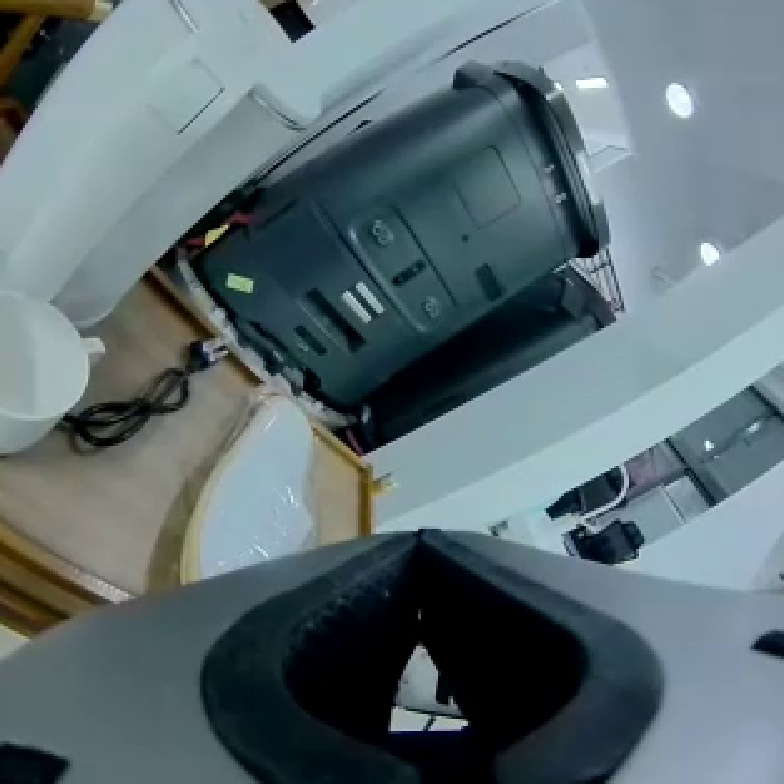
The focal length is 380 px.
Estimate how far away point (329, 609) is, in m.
0.069
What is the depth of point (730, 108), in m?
3.020
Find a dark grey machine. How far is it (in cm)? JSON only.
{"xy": [361, 261], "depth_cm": 84.1}
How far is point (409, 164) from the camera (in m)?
0.757
